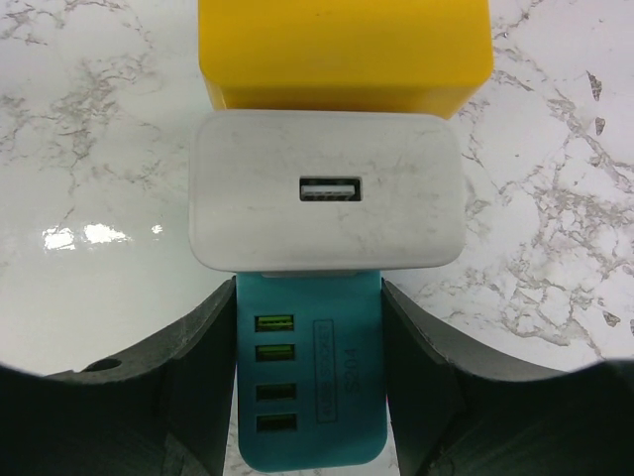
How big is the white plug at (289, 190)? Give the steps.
Actual span: about 5.3 cm
Edge pixels: (190, 190), (463, 190)
Apparent span = 463 - 190 = 273 px
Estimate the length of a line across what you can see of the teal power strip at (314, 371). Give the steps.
Actual span: about 4.6 cm
Edge pixels: (237, 373), (382, 370)
Apparent span = sqrt((382 - 237)^2 + (373 - 370)^2) = 145 px
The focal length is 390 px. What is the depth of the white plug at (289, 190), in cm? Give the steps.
Distance from the camera = focal length * actual span / apparent span = 390 * 5.3 / 273 = 7.6 cm
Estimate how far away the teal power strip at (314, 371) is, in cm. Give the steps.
Distance from the camera = focal length * actual span / apparent span = 390 * 4.6 / 145 = 12.4 cm
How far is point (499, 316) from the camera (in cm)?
16.8
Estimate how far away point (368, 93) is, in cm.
7.7
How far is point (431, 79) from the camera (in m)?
0.075
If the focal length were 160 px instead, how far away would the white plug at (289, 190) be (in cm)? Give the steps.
Distance from the camera = focal length * actual span / apparent span = 160 * 5.3 / 273 = 3.1 cm
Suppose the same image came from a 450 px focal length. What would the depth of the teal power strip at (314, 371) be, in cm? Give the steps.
Distance from the camera = focal length * actual span / apparent span = 450 * 4.6 / 145 = 14.3 cm
